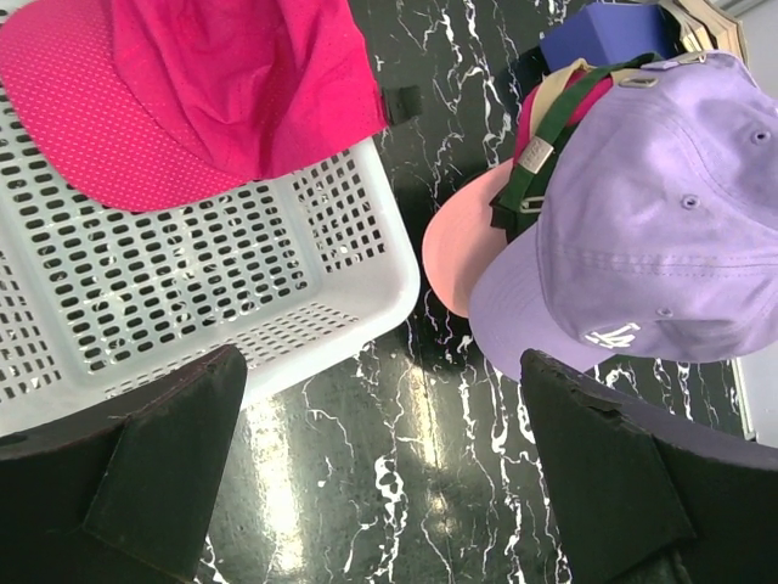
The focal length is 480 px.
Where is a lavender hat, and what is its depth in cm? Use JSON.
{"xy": [647, 258], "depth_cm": 26.3}
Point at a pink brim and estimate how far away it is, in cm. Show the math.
Location: (460, 246)
Opposite edges: (435, 293), (509, 161)
Span in pixels = sqrt((509 - 435)^2 + (293 - 161)^2) = 151 px
Real span: about 12.5 cm
Distance = focal length * real span / span in pixels = 480 * 12.5 / 151 = 39.7 cm
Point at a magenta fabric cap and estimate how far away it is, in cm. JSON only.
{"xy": [163, 104], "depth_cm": 31.7}
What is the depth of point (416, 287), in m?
0.332
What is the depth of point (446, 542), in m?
0.444
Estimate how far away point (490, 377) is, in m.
0.485
